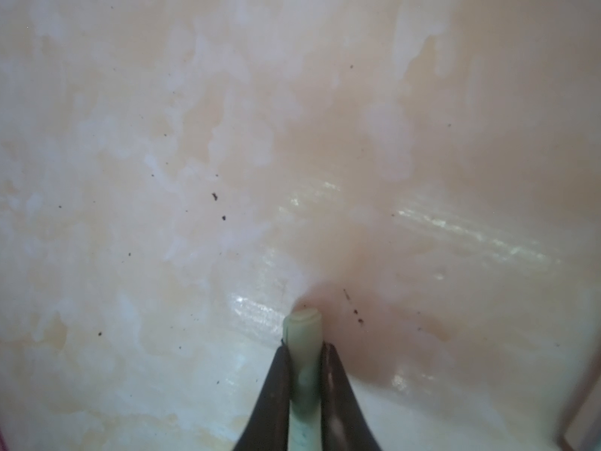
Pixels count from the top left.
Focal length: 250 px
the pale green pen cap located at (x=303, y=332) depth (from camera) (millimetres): 91
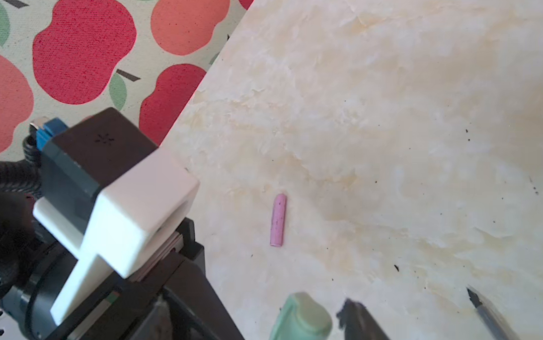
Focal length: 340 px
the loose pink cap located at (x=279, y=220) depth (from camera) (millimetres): 413
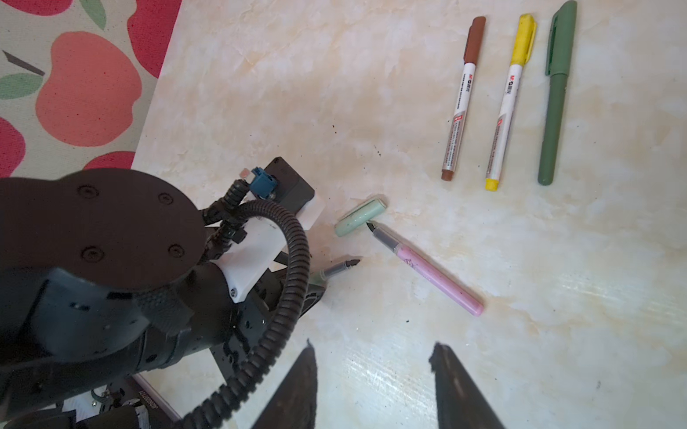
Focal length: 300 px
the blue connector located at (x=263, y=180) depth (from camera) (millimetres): 215
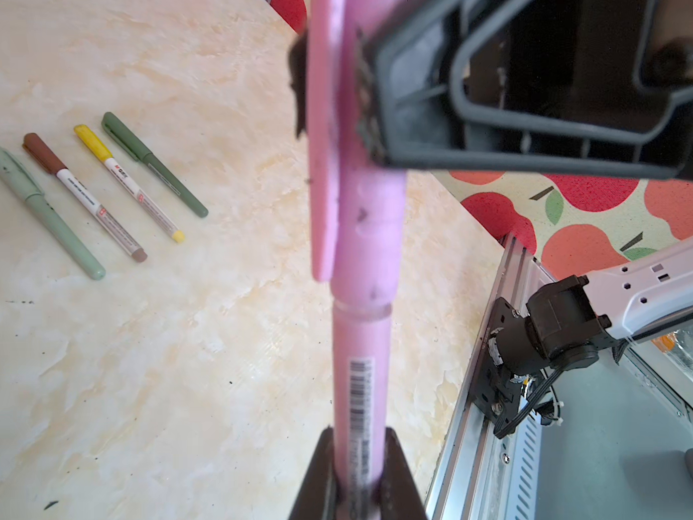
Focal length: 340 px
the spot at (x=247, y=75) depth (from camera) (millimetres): 516
